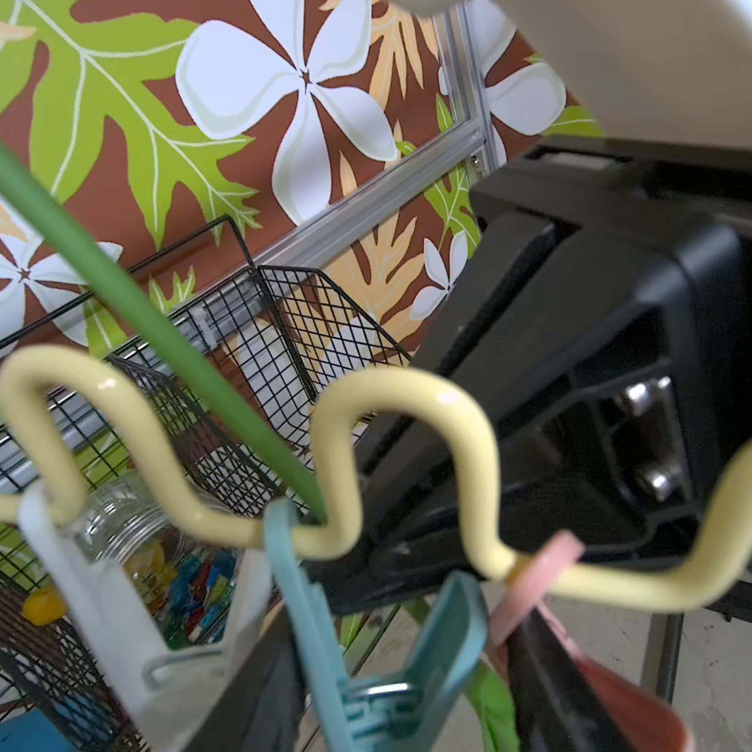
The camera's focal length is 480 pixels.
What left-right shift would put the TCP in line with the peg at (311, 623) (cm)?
left by 1.7
